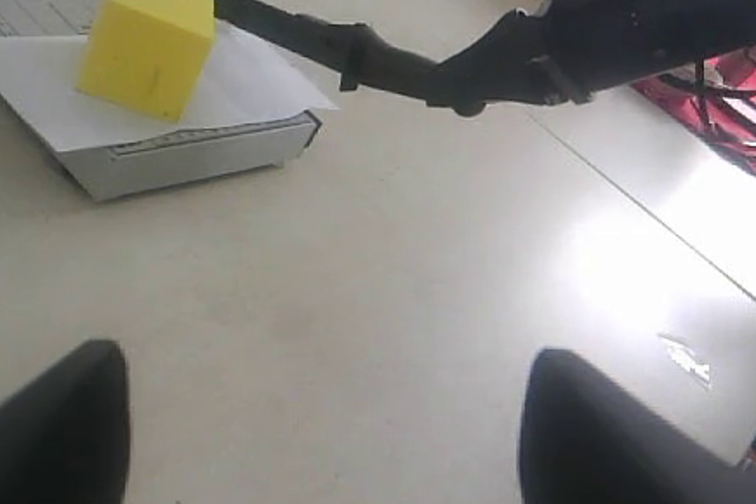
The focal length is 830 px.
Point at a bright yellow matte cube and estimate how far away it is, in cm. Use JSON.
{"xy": [152, 39], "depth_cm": 45.7}
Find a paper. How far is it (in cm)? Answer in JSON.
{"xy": [247, 84], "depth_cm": 56.8}
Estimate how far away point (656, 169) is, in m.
0.95
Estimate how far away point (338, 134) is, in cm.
66.6
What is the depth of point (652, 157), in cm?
98.6
